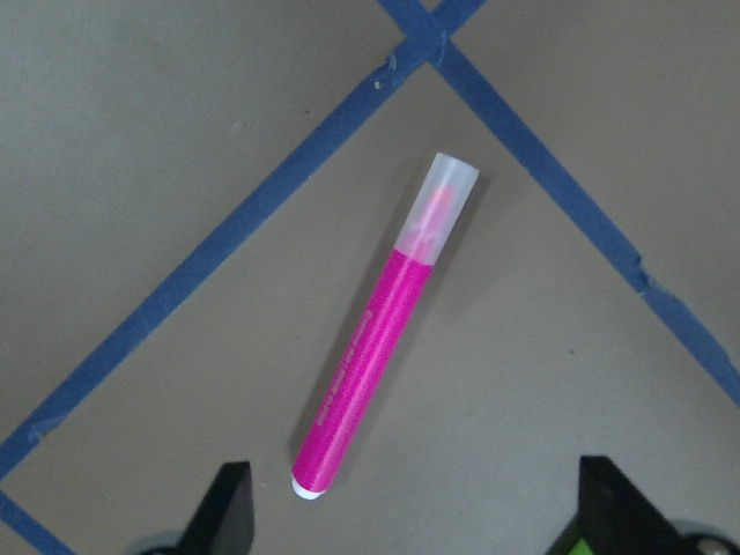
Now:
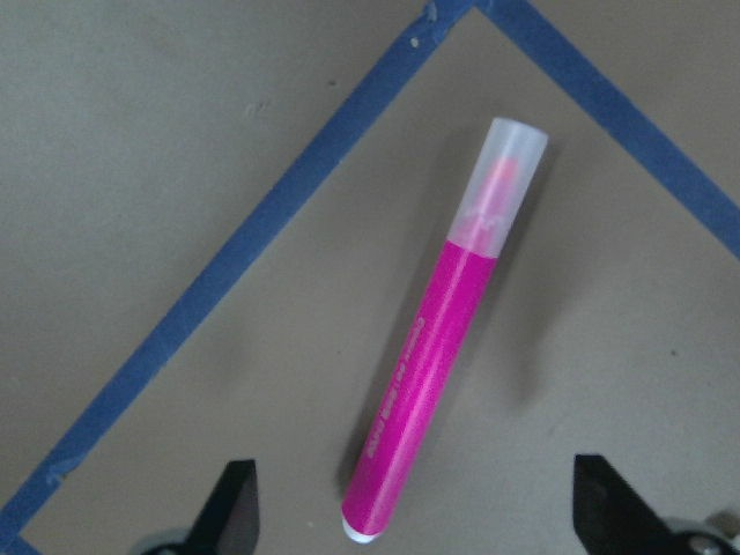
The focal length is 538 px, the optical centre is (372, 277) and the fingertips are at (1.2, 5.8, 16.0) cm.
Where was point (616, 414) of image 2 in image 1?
[524, 400]
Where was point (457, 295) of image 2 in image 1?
[399, 294]
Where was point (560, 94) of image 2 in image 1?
[491, 137]
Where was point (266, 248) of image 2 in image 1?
[242, 244]
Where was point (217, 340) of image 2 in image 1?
[193, 320]
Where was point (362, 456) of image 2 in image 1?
[313, 425]
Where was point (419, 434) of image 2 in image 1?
[362, 407]
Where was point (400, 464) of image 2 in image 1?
[344, 432]
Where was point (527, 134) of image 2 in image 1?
[463, 168]
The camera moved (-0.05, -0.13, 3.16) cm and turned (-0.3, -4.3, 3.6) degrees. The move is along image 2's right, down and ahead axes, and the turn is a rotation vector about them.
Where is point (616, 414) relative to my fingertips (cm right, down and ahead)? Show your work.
Match in image 1: (524, 400)
Lens distortion: small
With the camera's turn undone = (524, 400) rotated by (0.3, 4.3, -3.6) degrees = (576, 389)
Disparity in x = 576 - 616 = -40 px
Pixels from centre = 576 - 372 = 204 px
Depth = (focal length * move right - pixels from centre * move ahead) / disparity = (538 * (-0.05) - 204 * 3.16) / (-40) = (-26.9 - 644.64) / (-40) = -671.54 / (-40) = 16.8 cm
Right of the camera = (x - centre x) * depth / focal length = (616 - 372) * 16.8 / 538 = 7.6 cm
Down from the camera = (y - centre y) * depth / focal length = (414 - 277) * 16.8 / 538 = 4.3 cm
From the fingertips = (right, down, depth) - fingertips = (7.6, 4.3, 16.8) - (1.2, 5.8, 16.0) = (6.4, -1.5, 0.8) cm
Is that point where the fingertips would close? no
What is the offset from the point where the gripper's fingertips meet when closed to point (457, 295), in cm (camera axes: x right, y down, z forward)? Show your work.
Match in image 1: (399, 294)
Lens distortion: small
With the camera's turn undone = (399, 294) rotated by (0.3, 4.3, -3.6) degrees = (441, 288)
Disparity in x = 441 - 457 = -16 px
Pixels from centre = 441 - 372 = 69 px
Depth = (focal length * move right - pixels from centre * move ahead) / disparity = (538 * (-0.05) - 69 * 3.16) / (-16) = (-26.9 - 218.04) / (-16) = -244.94 / (-16) = 15.3 cm
Right of the camera = (x - centre x) * depth / focal length = (457 - 372) * 15.3 / 538 = 2.4 cm
Down from the camera = (y - centre y) * depth / focal length = (295 - 277) * 15.3 / 538 = 0.5 cm
From the fingertips = (right, down, depth) - fingertips = (2.4, 0.5, 15.3) - (1.2, 5.8, 16.0) = (1.2, -5.3, -0.7) cm
Is that point where the fingertips would close? no
